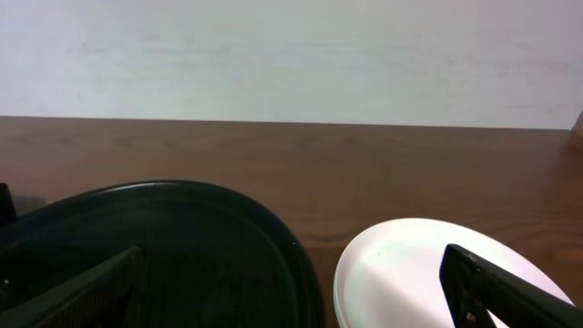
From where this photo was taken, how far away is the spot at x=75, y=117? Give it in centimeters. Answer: 63.0
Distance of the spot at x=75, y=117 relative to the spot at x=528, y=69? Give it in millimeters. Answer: 914
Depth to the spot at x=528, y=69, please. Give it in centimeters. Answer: 54.6
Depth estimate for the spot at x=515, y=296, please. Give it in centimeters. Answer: 6.5
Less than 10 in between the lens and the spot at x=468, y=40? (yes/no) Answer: No
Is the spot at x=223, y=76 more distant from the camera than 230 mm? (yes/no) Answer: Yes
